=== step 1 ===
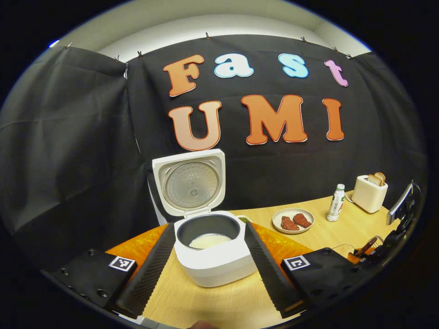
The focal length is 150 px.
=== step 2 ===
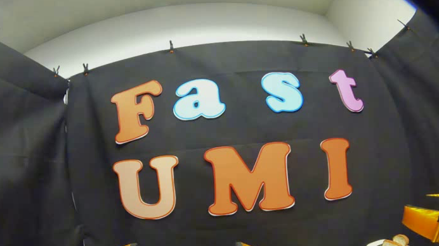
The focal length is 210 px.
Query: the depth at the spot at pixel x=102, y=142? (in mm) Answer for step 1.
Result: ~597 millimeters
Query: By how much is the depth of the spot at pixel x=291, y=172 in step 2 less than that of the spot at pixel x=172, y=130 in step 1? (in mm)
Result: 154 millimeters
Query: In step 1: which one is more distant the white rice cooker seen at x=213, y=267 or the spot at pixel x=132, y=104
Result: the spot at pixel x=132, y=104
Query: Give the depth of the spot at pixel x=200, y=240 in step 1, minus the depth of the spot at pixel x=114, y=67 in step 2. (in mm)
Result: -636 millimeters
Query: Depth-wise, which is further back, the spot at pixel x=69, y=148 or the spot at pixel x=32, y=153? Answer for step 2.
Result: the spot at pixel x=69, y=148
